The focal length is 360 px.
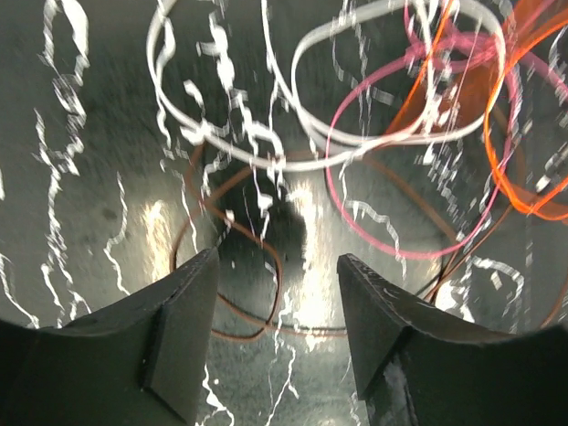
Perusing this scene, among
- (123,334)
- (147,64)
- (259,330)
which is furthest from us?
(259,330)

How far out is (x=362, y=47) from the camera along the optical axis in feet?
0.629

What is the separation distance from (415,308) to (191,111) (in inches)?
5.82

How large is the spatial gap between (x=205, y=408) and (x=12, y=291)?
0.124 metres

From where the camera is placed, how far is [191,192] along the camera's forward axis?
19.1 cm

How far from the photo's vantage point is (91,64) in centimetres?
17.7

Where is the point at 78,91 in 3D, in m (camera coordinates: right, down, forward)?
(-0.104, -0.061, 0.178)

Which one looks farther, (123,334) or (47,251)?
(47,251)

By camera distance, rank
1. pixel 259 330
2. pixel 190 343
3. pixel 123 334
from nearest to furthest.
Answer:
pixel 123 334 → pixel 190 343 → pixel 259 330

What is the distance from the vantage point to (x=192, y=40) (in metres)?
0.182

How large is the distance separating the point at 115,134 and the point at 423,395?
179 millimetres

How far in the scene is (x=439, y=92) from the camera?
20.0 cm

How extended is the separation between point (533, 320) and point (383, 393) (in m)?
0.193

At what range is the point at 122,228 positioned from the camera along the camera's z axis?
189 millimetres

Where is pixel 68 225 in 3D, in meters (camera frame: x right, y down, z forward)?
(-0.113, 0.006, 0.185)

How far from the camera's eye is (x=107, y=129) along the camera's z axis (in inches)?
7.16

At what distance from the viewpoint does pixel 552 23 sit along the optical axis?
0.202 m

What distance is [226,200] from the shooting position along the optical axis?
19.3 centimetres

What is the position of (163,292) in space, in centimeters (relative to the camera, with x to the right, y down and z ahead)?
(-3.2, 2.1, 9.5)

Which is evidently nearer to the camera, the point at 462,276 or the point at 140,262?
the point at 140,262

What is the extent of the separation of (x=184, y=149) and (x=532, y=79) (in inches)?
8.00

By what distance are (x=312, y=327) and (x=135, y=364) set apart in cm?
15.0

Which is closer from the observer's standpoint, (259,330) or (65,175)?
(65,175)
